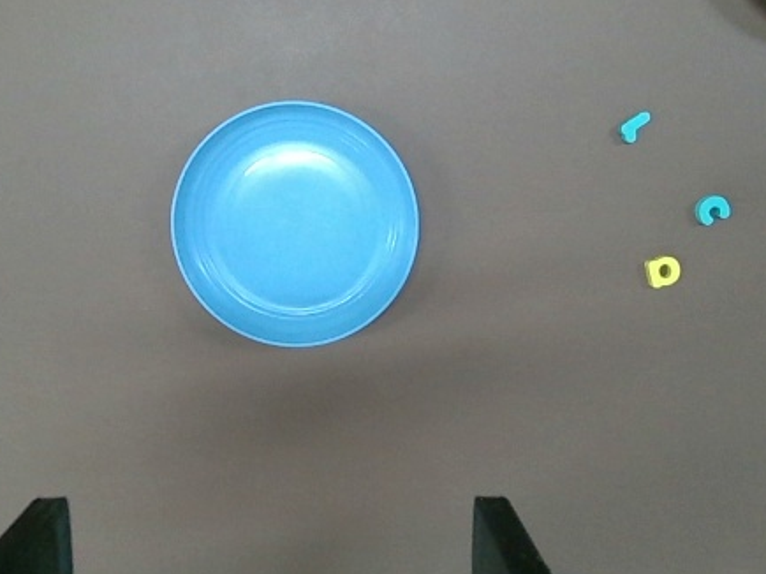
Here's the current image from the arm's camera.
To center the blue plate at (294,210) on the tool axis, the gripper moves 0.9 cm left and 6.3 cm up.
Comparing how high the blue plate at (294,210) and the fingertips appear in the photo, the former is higher.
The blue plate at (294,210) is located 40.6 cm from the end effector's fingertips.
